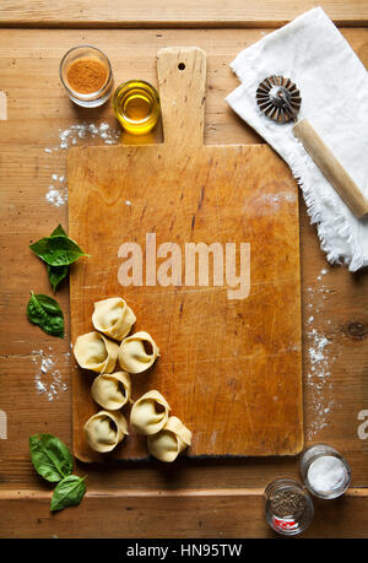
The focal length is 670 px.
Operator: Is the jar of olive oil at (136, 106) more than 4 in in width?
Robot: Nope
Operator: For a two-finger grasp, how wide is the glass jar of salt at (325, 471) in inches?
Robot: 1.7
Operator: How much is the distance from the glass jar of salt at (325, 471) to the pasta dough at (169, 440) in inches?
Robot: 6.1
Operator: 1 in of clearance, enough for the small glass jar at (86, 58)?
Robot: Nope
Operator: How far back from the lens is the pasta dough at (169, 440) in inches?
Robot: 25.0
